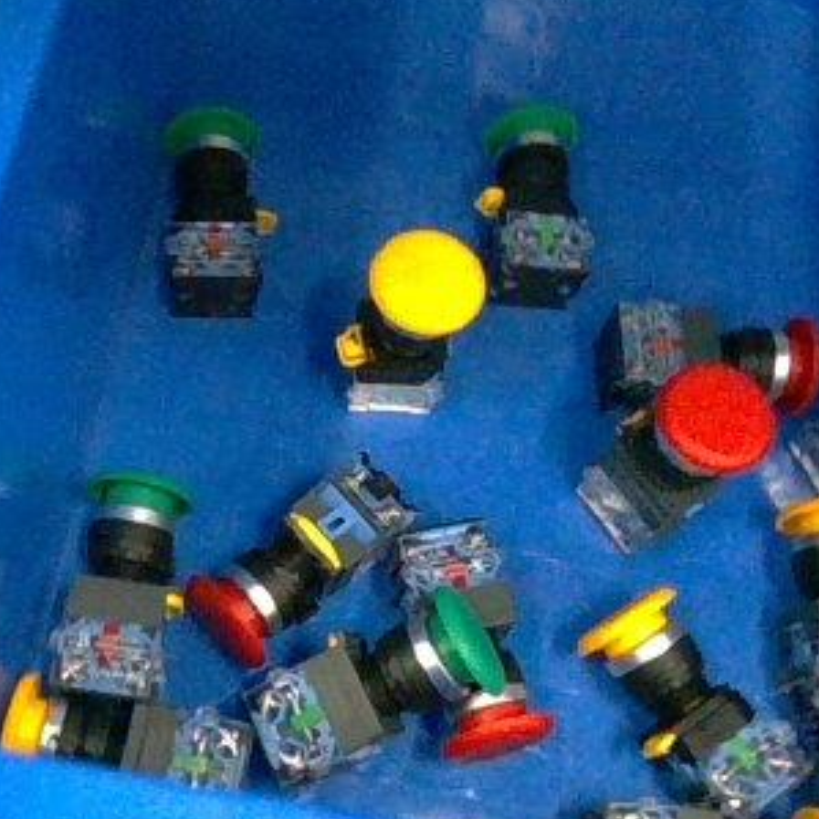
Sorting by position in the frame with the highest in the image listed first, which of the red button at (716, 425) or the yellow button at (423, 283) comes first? the yellow button
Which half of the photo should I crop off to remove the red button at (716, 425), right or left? right
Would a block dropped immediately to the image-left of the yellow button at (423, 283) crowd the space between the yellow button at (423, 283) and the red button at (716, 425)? no
